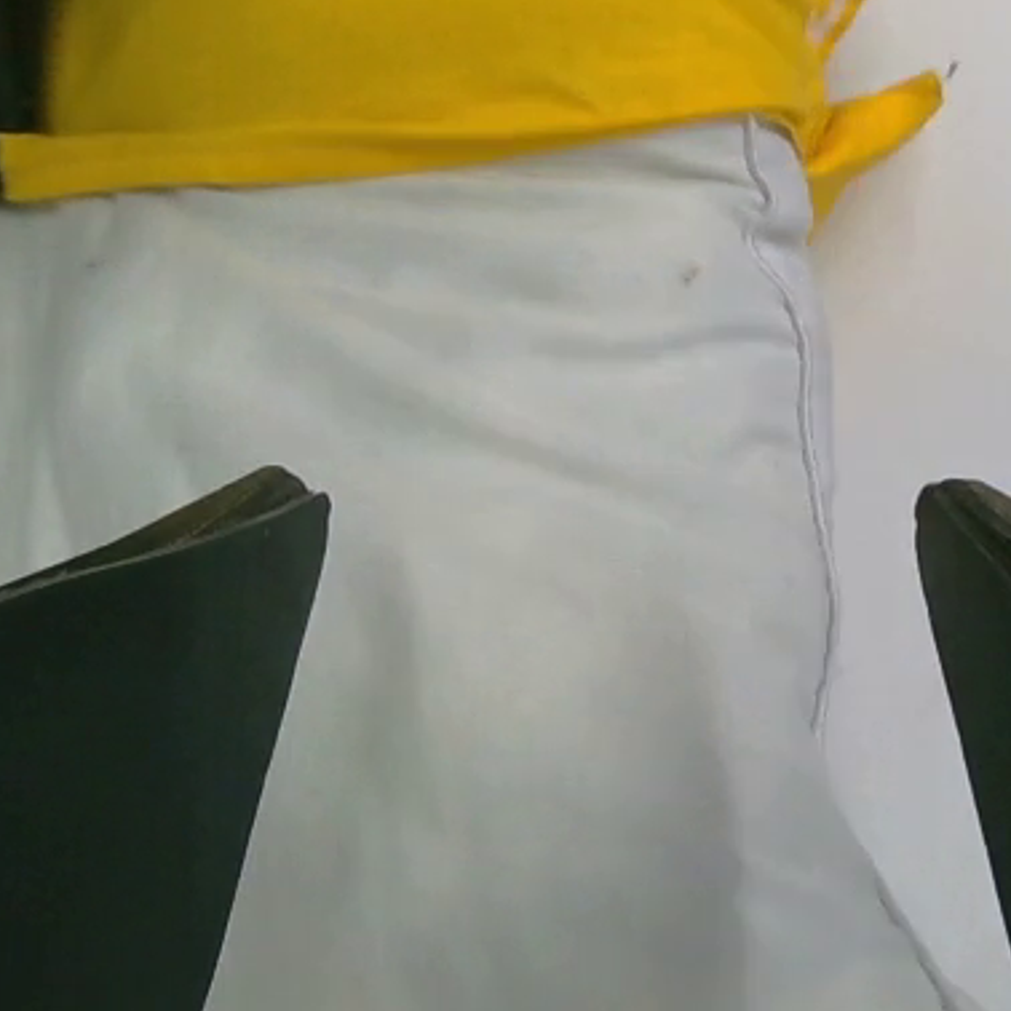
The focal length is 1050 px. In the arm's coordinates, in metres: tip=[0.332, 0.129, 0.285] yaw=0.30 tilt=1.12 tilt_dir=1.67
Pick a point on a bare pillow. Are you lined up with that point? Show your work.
Bare pillow: at (456, 429)
Going straight down, the gripper lands at: (447, 532)
Error right in the image ≈ 0.003 m
Error up in the image ≈ 0.025 m
Image right, in the arm's axes = (cos(yaw), sin(yaw)) = (cos(0.30), sin(0.30)) = (0.955, 0.296)
Image up, in the arm's axes = (-sin(yaw), cos(yaw)) = (-0.296, 0.955)
Move = error right · image right + error up · image up = 0.003 · (0.955, 0.296) + 0.025 · (-0.296, 0.955) = (-0.005, 0.025) m
Goal = tip + move = (0.332, 0.129) + (-0.005, 0.025) = (0.327, 0.154) m
Length of the move = √((-0.005)² + 0.025²) = 0.025 m
Lined up (within 0.02 m)? 0.025 ≥ 0.02, so no
